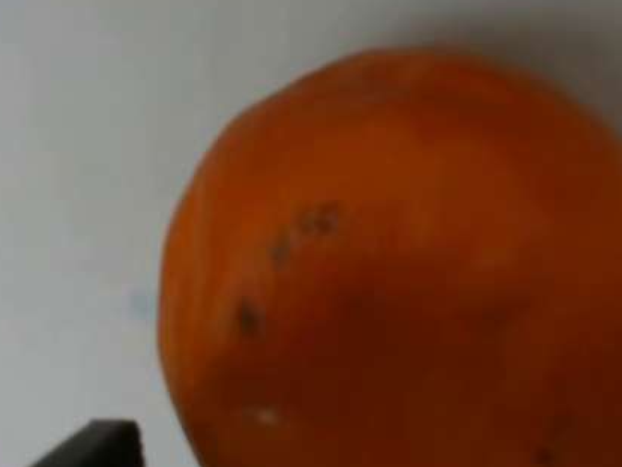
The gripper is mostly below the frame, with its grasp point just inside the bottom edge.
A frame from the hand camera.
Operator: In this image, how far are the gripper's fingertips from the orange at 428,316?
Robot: About 2.4 cm.
